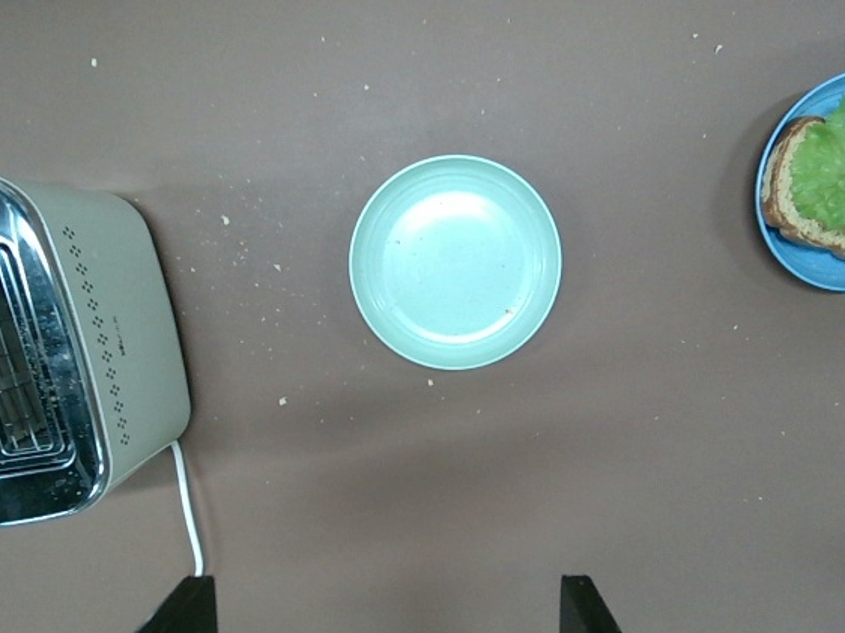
Q1. jaws right of the toaster?
(A) Yes
(B) No
A1. A

Q2. If a person nudged the blue plate at (454, 254) into line with the gripper, toward which side of the image would they nudge it?
(A) left
(B) right
A2. A

Q3. So the gripper's too close to the blue plate at (454, 254) — which way should it move in the image, up or down?
(A) down
(B) up
A3. A

Q4. Can you tell me whether moving the gripper 30 cm forward would leave its fingertips short of the blue plate at (454, 254)?
(A) No
(B) Yes
A4. B

Q5. To move toward the toaster, should the gripper go up or down in the image?
(A) down
(B) up
A5. B

